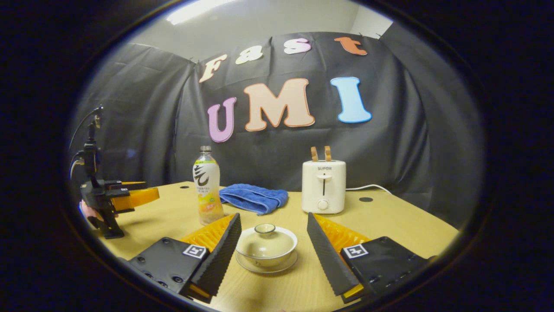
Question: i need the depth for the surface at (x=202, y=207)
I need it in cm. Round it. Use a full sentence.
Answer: The surface at (x=202, y=207) has a depth from the camera of 30 cm.

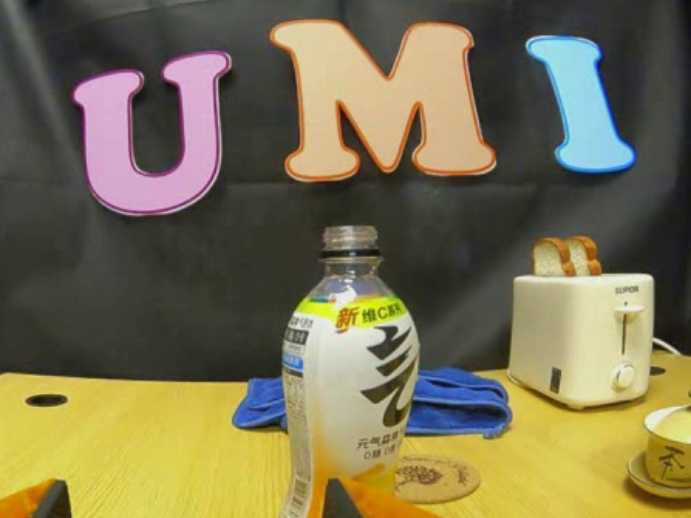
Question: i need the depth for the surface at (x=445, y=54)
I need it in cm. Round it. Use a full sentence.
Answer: The surface at (x=445, y=54) has a depth from the camera of 82 cm.

